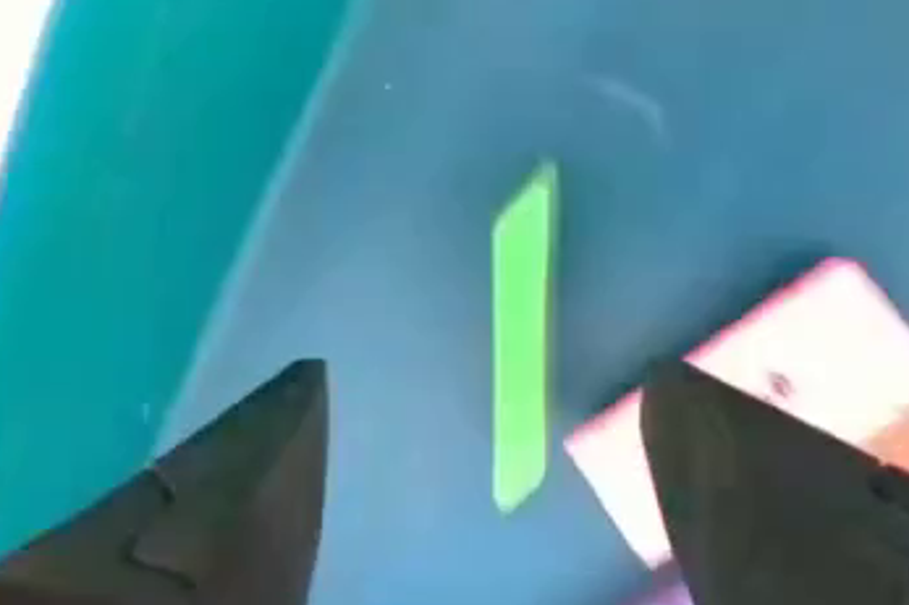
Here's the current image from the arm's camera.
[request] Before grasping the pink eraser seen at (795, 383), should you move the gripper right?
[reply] Yes
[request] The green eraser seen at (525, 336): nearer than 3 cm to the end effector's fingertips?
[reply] Yes
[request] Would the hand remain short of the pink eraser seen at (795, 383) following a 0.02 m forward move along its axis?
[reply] No
